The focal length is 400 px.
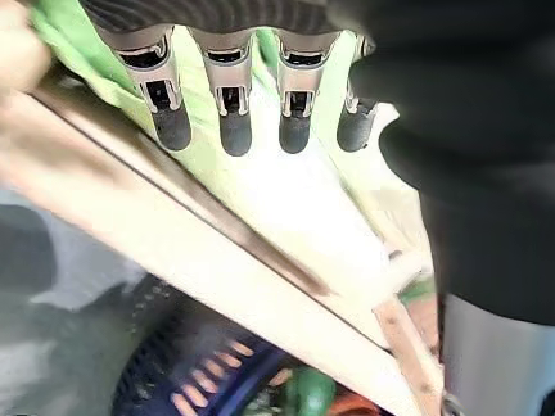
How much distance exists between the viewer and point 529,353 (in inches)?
2.63

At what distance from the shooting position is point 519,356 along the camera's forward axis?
0.223ft

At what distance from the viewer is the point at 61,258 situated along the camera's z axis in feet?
1.859

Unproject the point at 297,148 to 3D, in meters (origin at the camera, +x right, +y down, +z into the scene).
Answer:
(0.009, -0.027, 0.182)

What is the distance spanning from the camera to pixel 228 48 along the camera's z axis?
126mm

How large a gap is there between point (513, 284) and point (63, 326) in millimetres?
634

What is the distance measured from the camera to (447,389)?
84 millimetres

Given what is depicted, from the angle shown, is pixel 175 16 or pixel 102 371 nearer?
pixel 175 16

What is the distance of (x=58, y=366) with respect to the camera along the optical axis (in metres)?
0.563

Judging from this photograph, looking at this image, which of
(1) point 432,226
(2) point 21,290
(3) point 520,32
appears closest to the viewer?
(3) point 520,32

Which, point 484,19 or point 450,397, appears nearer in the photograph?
point 484,19

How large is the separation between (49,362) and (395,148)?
643 mm

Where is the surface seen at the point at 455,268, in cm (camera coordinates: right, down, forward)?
(3.0, 1.1, 6.9)

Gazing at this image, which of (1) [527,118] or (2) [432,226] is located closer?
(1) [527,118]

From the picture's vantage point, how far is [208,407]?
0.352m

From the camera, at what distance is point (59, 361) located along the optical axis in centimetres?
56.4

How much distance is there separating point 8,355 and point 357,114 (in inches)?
23.55

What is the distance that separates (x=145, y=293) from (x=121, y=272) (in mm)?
53

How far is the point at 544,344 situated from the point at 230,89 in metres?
0.122

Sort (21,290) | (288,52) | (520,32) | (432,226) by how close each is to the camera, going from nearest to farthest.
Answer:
1. (520,32)
2. (432,226)
3. (288,52)
4. (21,290)

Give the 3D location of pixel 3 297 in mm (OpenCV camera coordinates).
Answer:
(-370, 121, 527)

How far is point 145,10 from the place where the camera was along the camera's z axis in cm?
8.3
